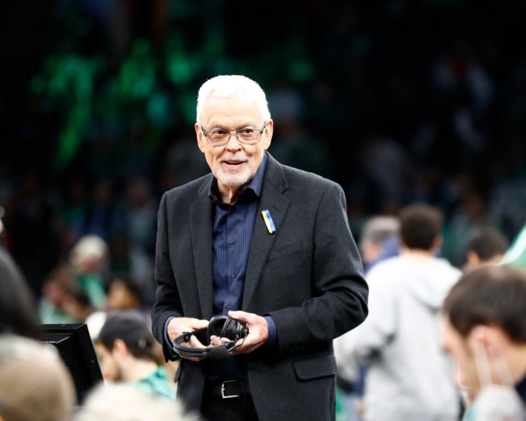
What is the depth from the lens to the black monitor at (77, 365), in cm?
693.0
